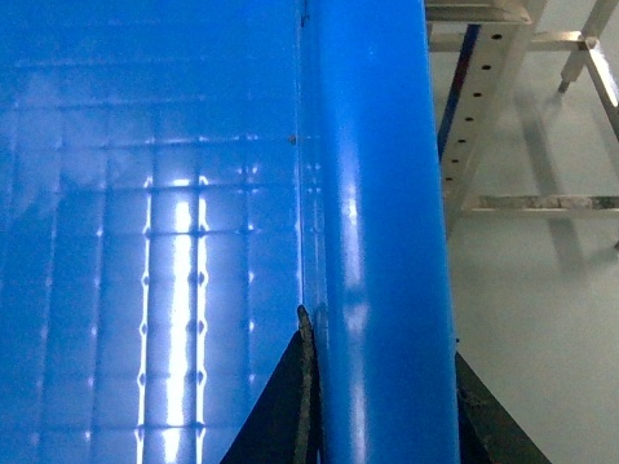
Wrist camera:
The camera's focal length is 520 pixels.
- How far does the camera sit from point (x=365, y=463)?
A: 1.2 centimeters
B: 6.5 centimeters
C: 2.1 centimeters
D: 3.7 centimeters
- B
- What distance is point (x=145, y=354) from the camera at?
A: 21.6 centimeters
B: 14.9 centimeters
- A
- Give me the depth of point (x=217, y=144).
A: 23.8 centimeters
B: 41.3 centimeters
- A
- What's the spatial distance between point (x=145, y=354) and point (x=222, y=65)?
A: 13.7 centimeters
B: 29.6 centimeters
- A
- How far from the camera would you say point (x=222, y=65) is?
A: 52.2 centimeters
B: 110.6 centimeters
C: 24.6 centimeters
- C
